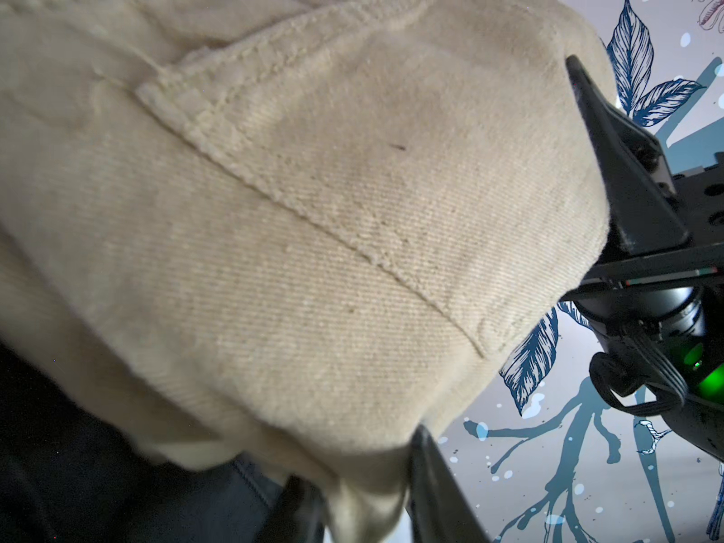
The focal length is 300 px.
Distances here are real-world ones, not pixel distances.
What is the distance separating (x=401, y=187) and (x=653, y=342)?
19.4 cm

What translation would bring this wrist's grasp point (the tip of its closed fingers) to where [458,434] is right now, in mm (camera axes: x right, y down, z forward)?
(144, 182, 366)

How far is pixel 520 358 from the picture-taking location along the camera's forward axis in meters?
0.43

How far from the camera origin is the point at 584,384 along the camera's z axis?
43.1cm

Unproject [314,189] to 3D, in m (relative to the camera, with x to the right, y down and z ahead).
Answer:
(-0.010, -0.016, 0.063)

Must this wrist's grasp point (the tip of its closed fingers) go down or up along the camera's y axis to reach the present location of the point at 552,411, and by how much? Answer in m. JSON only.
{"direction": "down", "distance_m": 0.143}

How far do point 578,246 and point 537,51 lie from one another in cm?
6.3

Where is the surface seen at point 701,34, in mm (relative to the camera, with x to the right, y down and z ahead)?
(367, -241, 317)

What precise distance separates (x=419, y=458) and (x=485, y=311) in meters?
0.04

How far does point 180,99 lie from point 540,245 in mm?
99

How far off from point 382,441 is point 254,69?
3.31 inches

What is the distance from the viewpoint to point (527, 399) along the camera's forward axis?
17.40 inches

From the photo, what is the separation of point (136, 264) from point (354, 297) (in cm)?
4.1

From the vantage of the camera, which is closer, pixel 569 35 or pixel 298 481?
pixel 298 481

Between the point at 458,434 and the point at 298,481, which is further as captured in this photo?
the point at 458,434

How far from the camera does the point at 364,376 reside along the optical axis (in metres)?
0.07

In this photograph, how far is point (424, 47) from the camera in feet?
0.28

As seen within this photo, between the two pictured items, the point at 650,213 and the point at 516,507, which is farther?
the point at 516,507

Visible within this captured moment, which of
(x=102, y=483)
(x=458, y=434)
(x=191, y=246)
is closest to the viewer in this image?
(x=191, y=246)

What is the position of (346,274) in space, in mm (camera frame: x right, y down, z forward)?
(-3, 0, 65)

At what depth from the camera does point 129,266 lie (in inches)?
2.17

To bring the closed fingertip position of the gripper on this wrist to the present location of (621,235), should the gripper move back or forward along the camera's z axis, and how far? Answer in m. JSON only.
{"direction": "forward", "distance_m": 0.031}

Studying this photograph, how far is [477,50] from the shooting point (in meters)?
0.09

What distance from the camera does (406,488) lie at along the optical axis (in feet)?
0.26

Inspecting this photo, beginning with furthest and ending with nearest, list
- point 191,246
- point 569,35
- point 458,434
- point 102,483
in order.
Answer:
1. point 458,434
2. point 569,35
3. point 102,483
4. point 191,246

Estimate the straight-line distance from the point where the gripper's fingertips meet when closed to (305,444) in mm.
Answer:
31

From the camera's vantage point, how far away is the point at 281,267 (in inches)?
2.38
